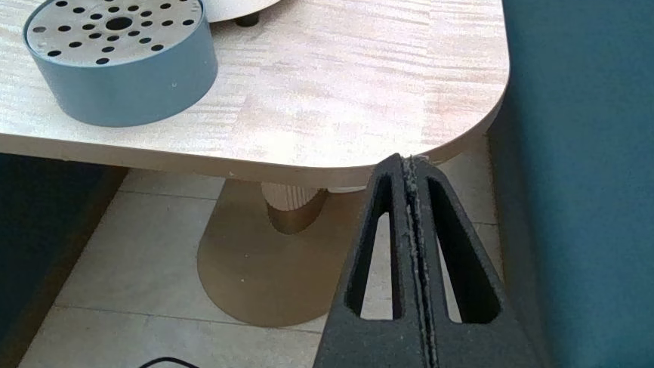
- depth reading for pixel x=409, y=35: 38.9 centimetres.
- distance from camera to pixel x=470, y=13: 39.8 centimetres.
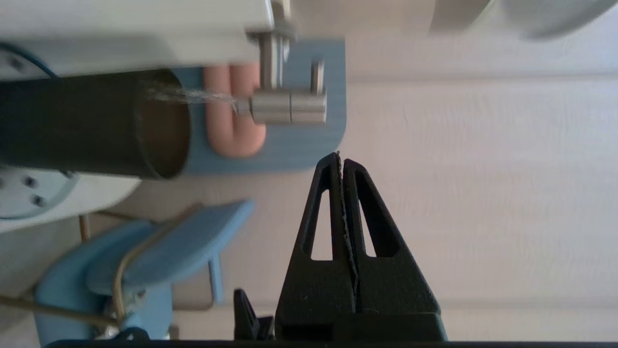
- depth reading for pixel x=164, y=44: 21.8 centimetres.
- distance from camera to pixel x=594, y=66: 115.6 centimetres.
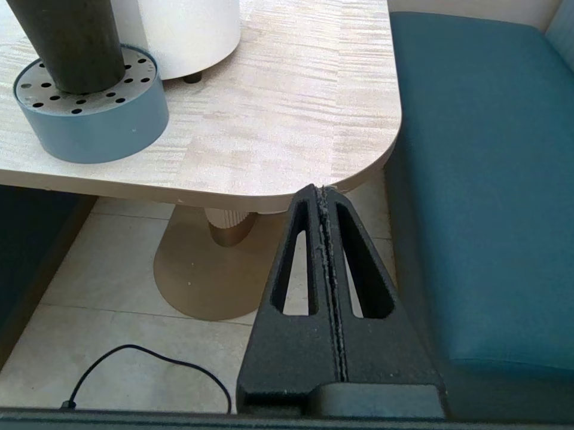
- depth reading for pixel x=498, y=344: 53.3 centimetres.
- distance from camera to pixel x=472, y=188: 71.0 centimetres.
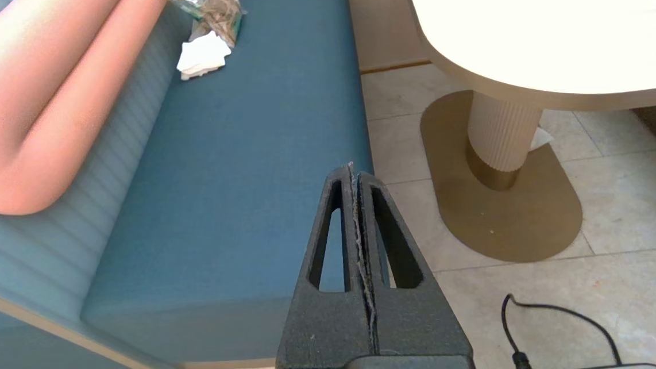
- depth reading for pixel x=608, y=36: 37.4 centimetres.
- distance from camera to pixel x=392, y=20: 148.3 centimetres.
